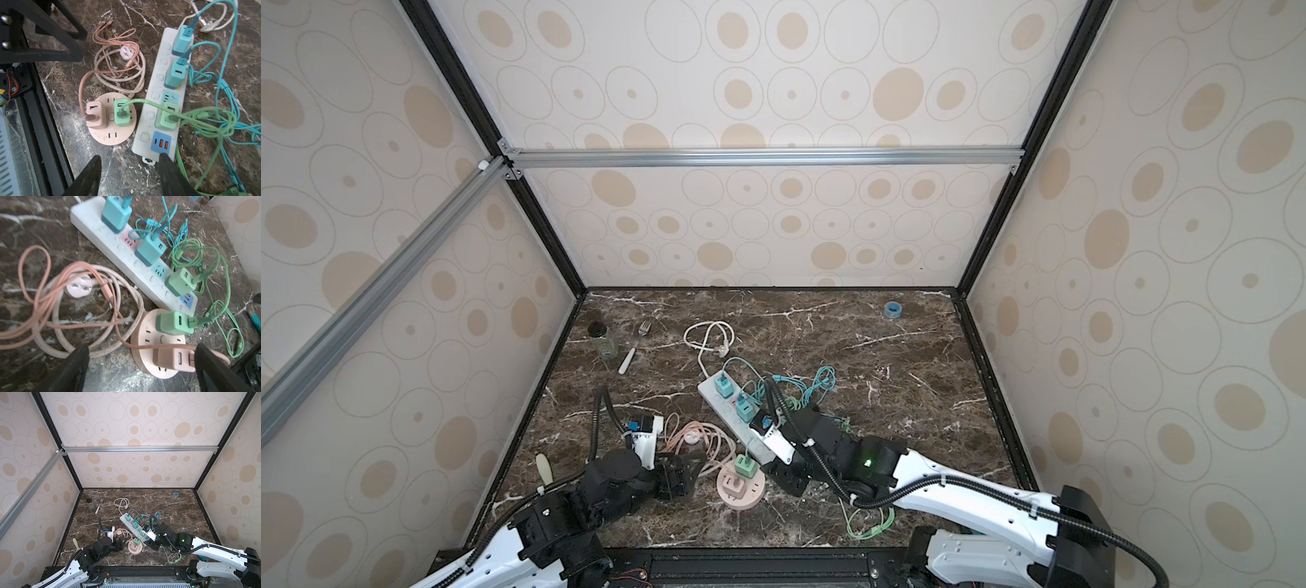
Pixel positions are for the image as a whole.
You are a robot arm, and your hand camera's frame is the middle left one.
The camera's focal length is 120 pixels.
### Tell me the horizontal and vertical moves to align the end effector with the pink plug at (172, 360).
right 41 mm; down 65 mm

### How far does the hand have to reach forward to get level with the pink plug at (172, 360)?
36 mm

